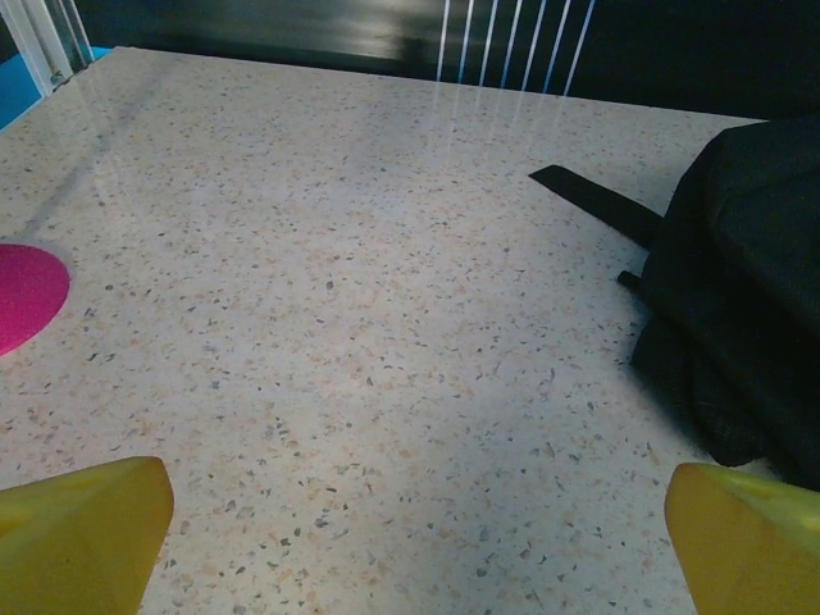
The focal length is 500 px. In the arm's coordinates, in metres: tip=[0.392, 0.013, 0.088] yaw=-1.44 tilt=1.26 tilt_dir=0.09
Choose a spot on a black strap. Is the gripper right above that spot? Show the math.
Black strap: pixel (628, 217)
Going straight down, the gripper lands at: (391, 604)
Gap right in the picture ≈ 0.132 m
Gap up in the picture ≈ 0.205 m
Picture right, in the arm's axes = (cos(yaw), sin(yaw)) = (cos(-1.44), sin(-1.44)) = (0.130, -0.991)
Picture up, in the arm's axes = (-sin(yaw), cos(yaw)) = (0.991, 0.130)
Move = gap right × picture right + gap up × picture up = 0.132 × (0.130, -0.991) + 0.205 × (0.991, 0.130) = (0.220, -0.104) m
New position = tip + move = (0.392, 0.013) + (0.220, -0.104) = (0.612, -0.091) m
Distance to move = √(0.220² + (-0.104)²) = 0.243 m
Lined up (within 0.02 m)? 0.243 ≥ 0.02, so no
